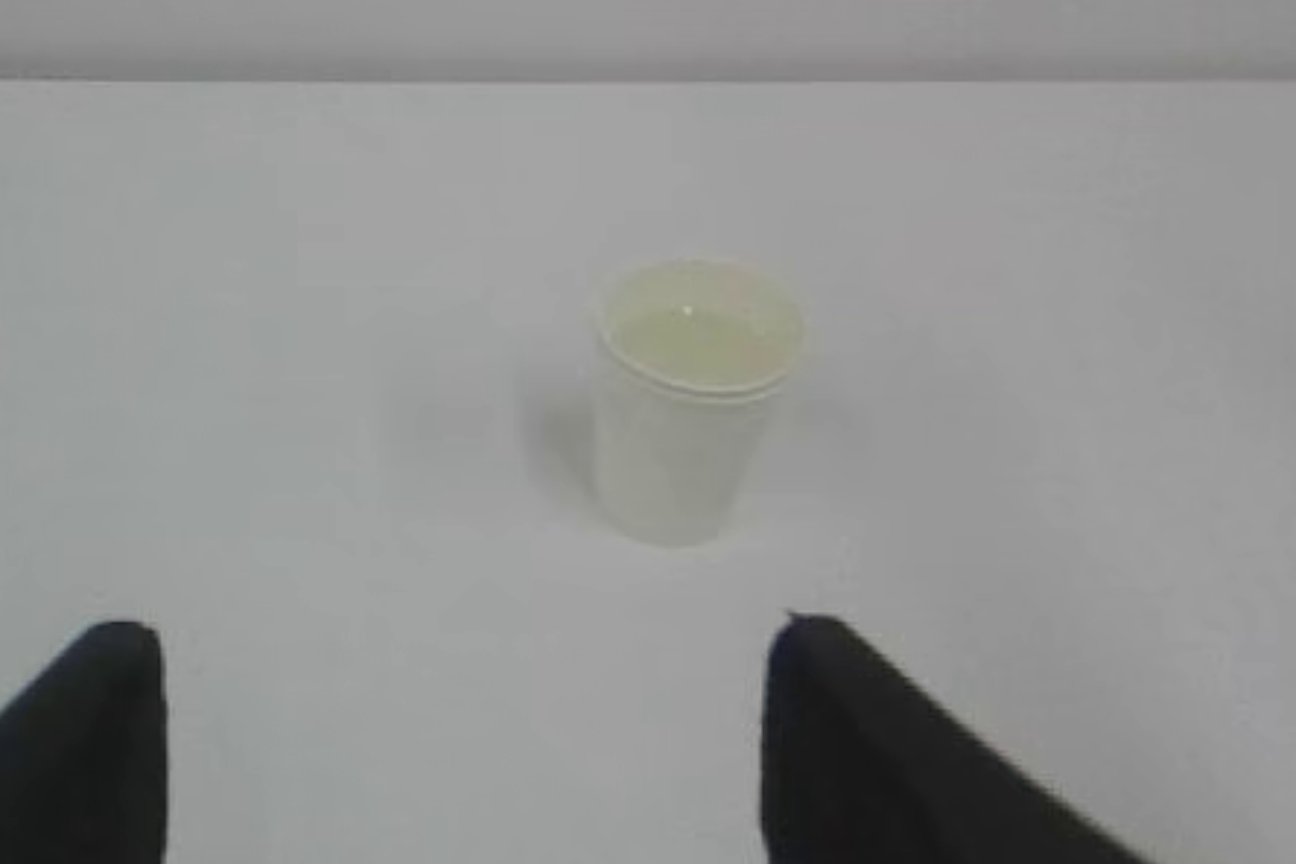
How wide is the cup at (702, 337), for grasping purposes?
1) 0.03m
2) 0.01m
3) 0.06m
3
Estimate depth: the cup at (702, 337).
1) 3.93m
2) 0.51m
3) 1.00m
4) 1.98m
2
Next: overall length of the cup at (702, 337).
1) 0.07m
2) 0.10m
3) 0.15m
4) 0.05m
2
